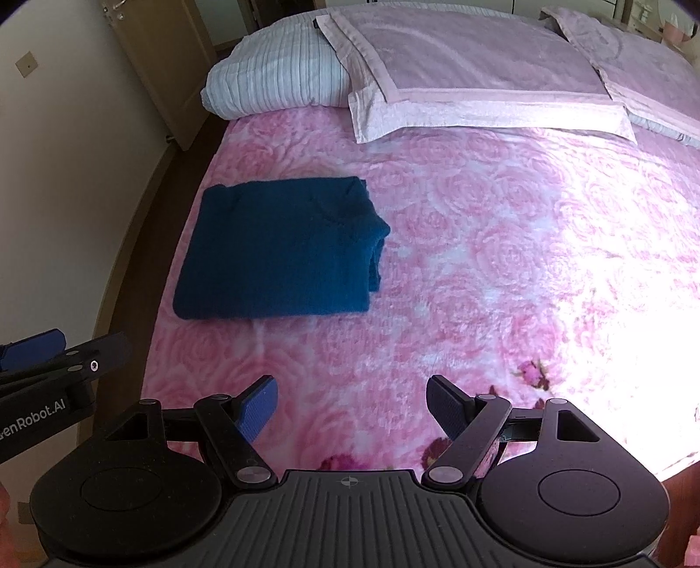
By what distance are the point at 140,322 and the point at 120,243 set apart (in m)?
0.42

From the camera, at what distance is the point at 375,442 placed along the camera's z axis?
0.36 metres

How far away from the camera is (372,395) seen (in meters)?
0.38

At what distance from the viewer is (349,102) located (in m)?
0.55

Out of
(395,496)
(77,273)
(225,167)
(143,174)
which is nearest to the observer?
(395,496)

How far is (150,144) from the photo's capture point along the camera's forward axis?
133.0 centimetres

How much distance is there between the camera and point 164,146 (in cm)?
144.3

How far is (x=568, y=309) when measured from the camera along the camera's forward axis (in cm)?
40.8

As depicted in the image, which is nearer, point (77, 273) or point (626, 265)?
point (626, 265)

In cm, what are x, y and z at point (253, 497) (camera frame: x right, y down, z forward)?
(-1.8, 3.6, 5.2)

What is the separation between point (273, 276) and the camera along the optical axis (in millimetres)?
406

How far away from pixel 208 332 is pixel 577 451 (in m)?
0.46

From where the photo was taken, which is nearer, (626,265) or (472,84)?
(626,265)

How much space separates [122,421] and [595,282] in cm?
57.9

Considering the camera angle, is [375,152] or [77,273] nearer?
[375,152]

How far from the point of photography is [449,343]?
40.6cm

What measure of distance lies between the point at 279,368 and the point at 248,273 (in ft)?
0.42

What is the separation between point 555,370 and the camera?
37.2 cm

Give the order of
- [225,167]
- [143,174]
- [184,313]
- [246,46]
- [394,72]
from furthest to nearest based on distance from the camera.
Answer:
[143,174]
[246,46]
[225,167]
[394,72]
[184,313]

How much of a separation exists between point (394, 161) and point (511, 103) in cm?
29.3

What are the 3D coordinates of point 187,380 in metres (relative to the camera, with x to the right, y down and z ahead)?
(-0.230, 0.105, 0.410)

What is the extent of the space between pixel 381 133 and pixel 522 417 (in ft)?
1.97

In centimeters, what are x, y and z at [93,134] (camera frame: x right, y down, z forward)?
(-110.3, -73.1, 92.9)
